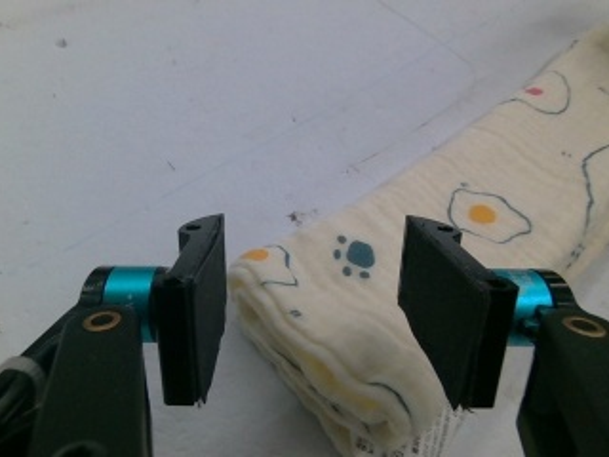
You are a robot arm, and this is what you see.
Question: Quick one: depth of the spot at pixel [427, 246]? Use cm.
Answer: About 8.9 cm.

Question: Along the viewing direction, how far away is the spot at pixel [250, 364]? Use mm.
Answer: About 136 mm.

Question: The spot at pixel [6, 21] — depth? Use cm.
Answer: About 20.7 cm.

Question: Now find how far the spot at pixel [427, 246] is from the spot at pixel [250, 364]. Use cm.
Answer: About 7.6 cm.

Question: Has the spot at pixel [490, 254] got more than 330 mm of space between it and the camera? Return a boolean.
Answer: False

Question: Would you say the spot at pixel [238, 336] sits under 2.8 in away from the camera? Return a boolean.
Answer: False

